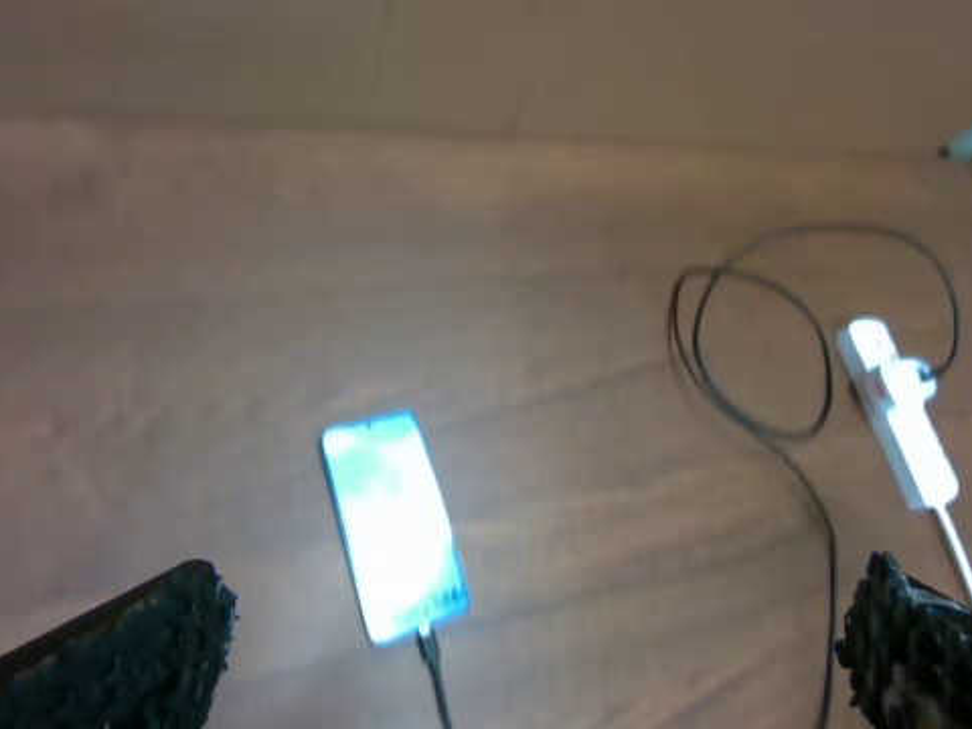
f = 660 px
Wider than 110 mm? I mean the phone. Answer yes or no. No.
How long does the phone measure from end to end? Tell me briefly. Probably 158 mm.
Give me the depth of the phone. Tell me briefly. Approximately 485 mm.
